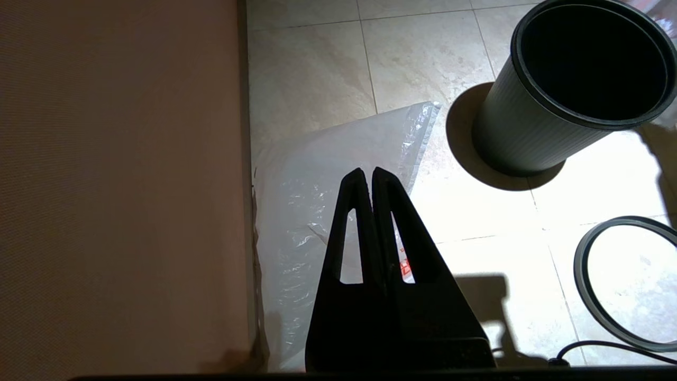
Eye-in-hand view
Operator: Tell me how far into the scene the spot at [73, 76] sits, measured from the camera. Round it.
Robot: 0.22 metres
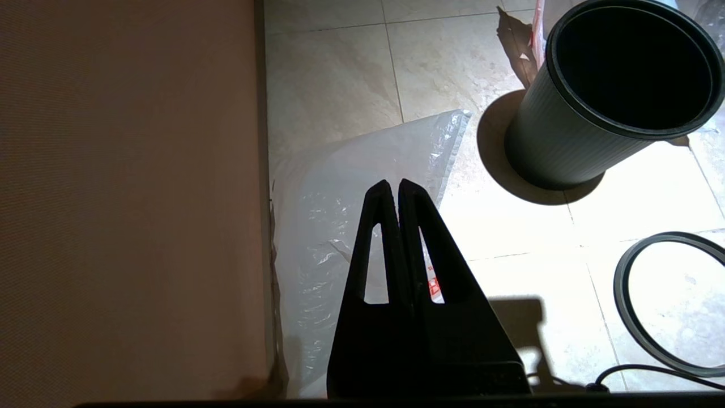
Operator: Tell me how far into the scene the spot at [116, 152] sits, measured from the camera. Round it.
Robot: 0.25 metres
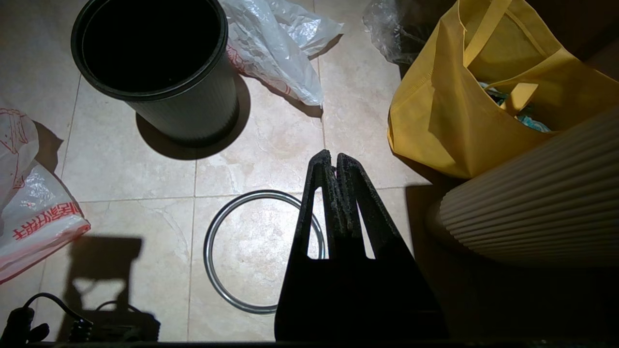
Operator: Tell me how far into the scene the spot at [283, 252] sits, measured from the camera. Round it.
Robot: 0.68 metres
